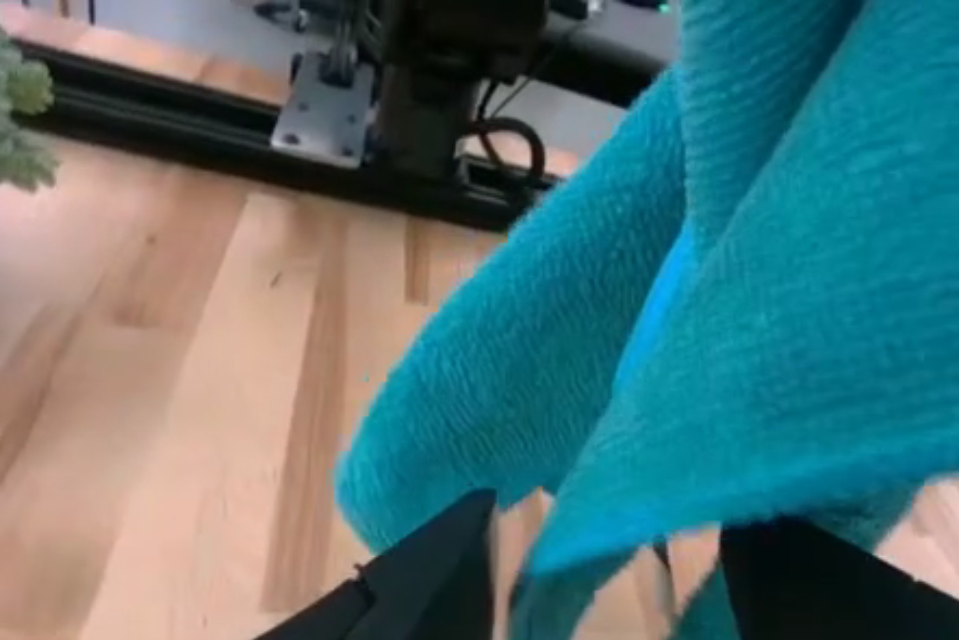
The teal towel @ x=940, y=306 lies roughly 0.061 metres from the fingertips.
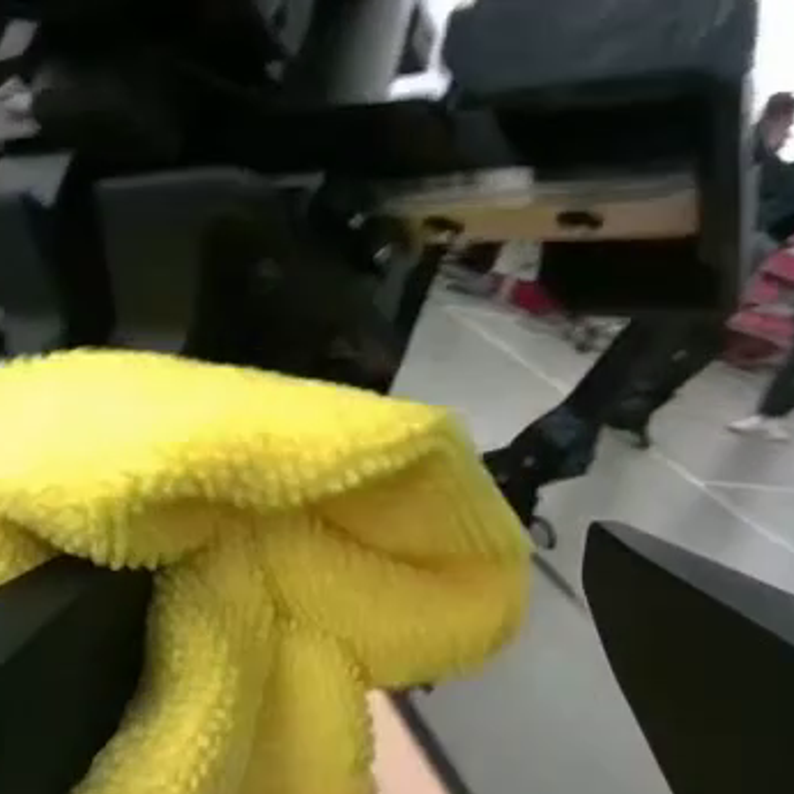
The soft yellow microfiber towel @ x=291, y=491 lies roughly 0.032 metres from the fingertips.
